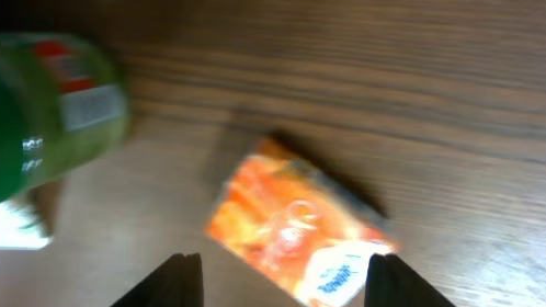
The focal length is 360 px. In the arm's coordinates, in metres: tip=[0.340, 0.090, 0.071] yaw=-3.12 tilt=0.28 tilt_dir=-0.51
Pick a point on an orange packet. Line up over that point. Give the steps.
Orange packet: pixel (295, 225)
Spot straight below the gripper: (314, 183)
Error right in the image ≈ -0.006 m
Error up in the image ≈ -0.018 m
Image right, in the arm's axes = (cos(yaw), sin(yaw)) = (cos(-3.12), sin(-3.12)) = (-1.000, -0.022)
Image up, in the arm's axes = (-sin(yaw), cos(yaw)) = (0.022, -1.000)
Move = error right * image right + error up * image up = -0.006 * (-1.000, -0.022) + (-0.018) * (0.022, -1.000) = (0.006, 0.018) m
Target = tip + move = (0.340, 0.090) + (0.006, 0.018) = (0.346, 0.108) m
Length of the move = sqrt(0.006^2 + 0.018^2) = 0.019 m
Already lined up (within 0.02 m)? 0.019 < 0.02, so yes
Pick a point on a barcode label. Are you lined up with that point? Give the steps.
Barcode label: pixel (95, 105)
Spot straight below the gripper: (314, 183)
Error right in the image ≈ -0.098 m
Error up in the image ≈ 0.031 m
Image right, in the arm's axes = (cos(yaw), sin(yaw)) = (cos(-3.12), sin(-3.12)) = (-1.000, -0.022)
Image up, in the arm's axes = (-sin(yaw), cos(yaw)) = (0.022, -1.000)
Move = error right * image right + error up * image up = -0.098 * (-1.000, -0.022) + 0.031 * (0.022, -1.000) = (0.099, -0.029) m
Target = tip + move = (0.340, 0.090) + (0.099, -0.029) = (0.439, 0.061) m
Length of the move = sqrt(0.099^2 + (-0.029)^2) = 0.103 m
Lined up (within 0.02 m)? 0.103 >= 0.02, so no
